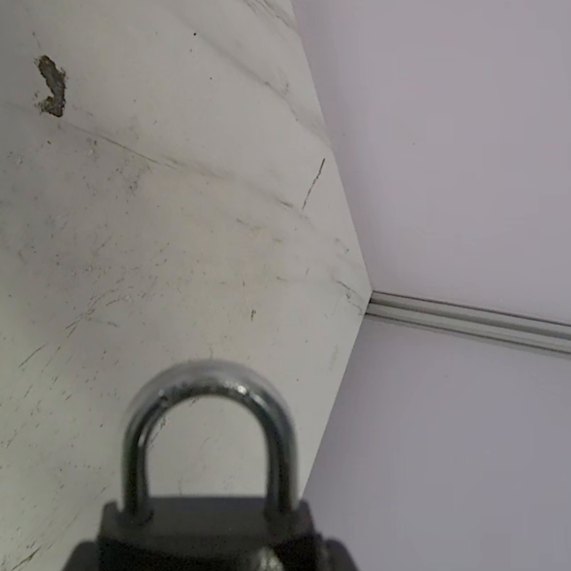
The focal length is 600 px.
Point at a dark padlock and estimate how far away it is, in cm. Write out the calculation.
Pixel: (206, 564)
Opposite edges: (99, 541), (318, 541)
Apparent size = 318 - 99 = 219 px
Physical size ≈ 3.2 cm
Depth = focal length × physical size / apparent size = 600 × 3.2 / 219 = 8.8 cm
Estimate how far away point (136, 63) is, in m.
0.39
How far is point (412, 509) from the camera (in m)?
0.73
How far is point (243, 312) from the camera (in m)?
0.55
